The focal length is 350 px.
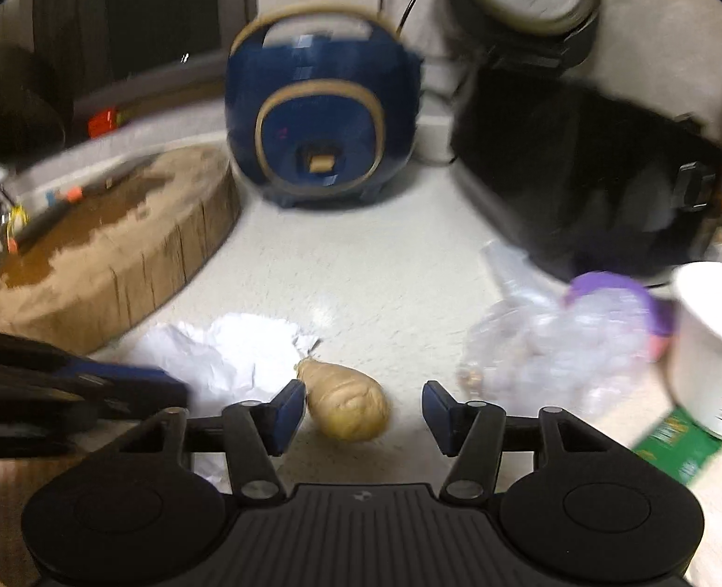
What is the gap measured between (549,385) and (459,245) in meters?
0.193

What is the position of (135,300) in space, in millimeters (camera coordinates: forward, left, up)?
(230, 175, -4)

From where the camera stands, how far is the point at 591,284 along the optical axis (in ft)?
0.681

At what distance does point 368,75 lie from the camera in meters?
0.270

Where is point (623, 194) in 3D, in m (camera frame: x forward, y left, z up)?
(0.199, -0.197, 0.077)

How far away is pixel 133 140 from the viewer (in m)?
0.465

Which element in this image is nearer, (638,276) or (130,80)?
(638,276)

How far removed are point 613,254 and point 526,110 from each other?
5.40 inches

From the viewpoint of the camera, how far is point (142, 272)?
0.751ft

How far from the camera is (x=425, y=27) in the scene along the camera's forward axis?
0.404 meters

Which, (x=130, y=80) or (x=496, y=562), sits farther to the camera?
(x=130, y=80)

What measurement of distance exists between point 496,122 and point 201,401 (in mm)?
331

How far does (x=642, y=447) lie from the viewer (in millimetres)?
138

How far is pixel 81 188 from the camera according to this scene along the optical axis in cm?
34.5

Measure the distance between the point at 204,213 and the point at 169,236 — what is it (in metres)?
0.051

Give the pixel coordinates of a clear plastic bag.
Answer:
(559, 359)

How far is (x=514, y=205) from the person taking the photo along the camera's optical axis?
0.910 ft

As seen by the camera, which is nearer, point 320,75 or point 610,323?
point 610,323

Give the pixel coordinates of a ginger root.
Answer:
[347,405]
